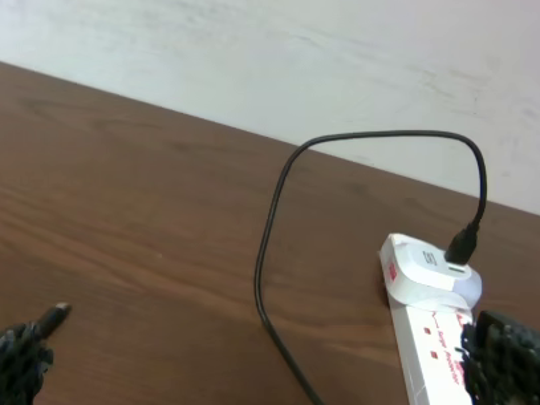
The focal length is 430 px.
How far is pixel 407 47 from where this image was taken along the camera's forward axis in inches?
21.38

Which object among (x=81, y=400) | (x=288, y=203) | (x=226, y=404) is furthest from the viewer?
(x=288, y=203)

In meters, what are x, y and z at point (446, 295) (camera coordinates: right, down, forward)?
(0.133, 0.070, 0.334)

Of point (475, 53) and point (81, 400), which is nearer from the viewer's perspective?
point (81, 400)

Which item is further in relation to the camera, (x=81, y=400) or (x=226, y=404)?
(x=226, y=404)

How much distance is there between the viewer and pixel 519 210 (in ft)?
2.054

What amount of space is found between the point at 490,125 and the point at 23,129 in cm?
57.6

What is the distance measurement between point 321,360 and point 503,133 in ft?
1.434

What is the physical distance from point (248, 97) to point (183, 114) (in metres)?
0.096

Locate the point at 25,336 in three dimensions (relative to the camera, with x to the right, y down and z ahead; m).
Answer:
(-0.053, 0.029, 0.089)

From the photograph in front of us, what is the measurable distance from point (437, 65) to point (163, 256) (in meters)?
0.417

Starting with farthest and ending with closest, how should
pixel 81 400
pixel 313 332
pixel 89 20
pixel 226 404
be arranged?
pixel 89 20, pixel 313 332, pixel 226 404, pixel 81 400

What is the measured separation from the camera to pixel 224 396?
10.37 inches

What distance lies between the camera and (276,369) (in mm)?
291

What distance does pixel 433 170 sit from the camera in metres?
0.623

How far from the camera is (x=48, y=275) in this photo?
0.995ft

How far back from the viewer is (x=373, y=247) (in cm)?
44.8

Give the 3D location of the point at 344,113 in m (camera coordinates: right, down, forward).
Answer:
(0.100, -0.120, 0.591)

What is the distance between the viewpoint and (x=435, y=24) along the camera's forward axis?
20.80 inches

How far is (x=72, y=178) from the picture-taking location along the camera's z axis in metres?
0.410

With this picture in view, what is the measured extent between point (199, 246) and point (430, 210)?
31.8cm

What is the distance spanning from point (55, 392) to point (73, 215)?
0.554ft

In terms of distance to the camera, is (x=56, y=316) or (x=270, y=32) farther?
(x=270, y=32)
